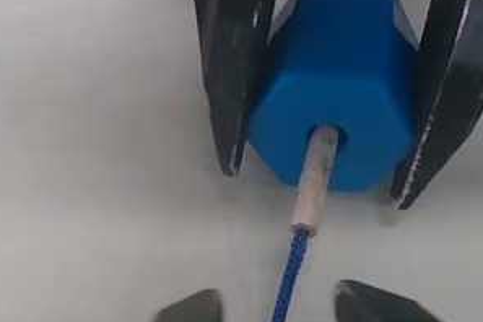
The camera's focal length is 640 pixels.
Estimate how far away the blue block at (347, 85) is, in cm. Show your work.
Physical size ≈ 2.5 cm
Opposite edges: (262, 80), (409, 89)
Apparent size = √((409 - 262)² + (89 - 80)²) = 147 px
Depth = focal length × physical size / apparent size = 640 × 2.5 / 147 = 10.9 cm
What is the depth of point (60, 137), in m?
0.135
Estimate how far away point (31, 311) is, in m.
0.114
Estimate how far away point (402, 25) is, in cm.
11.5
